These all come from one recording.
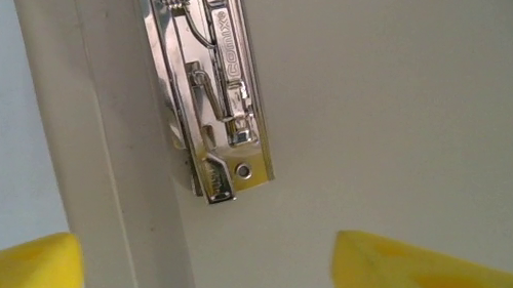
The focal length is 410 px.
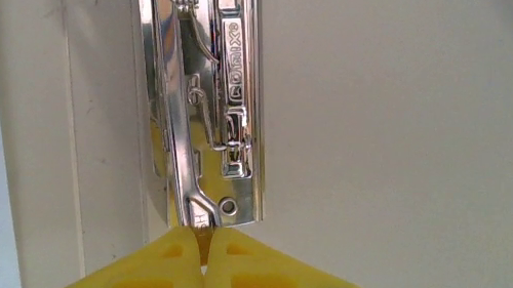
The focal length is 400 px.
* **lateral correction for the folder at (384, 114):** Right 5.5 cm.
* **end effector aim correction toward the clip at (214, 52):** Right 0.2 cm, then up 3.7 cm.
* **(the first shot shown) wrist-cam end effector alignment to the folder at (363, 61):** Right 5.8 cm, then up 2.1 cm.
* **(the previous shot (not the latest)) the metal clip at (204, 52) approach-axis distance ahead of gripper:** 6.3 cm.
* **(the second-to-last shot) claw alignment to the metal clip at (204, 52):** Left 0.0 cm, then up 2.7 cm.
